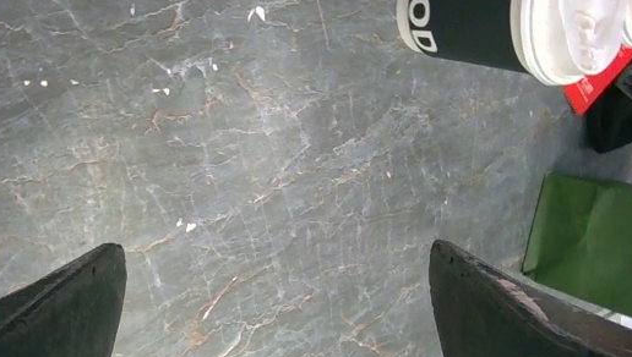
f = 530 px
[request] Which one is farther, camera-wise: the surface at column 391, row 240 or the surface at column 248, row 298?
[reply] The surface at column 391, row 240.
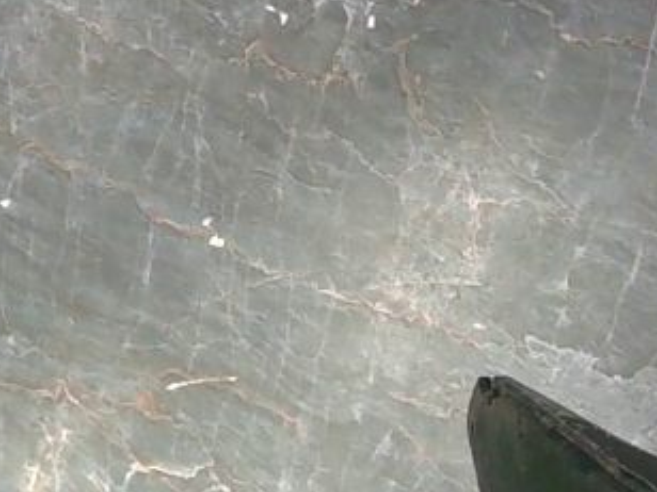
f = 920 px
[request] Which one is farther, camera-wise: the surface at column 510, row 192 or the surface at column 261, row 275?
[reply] The surface at column 261, row 275.
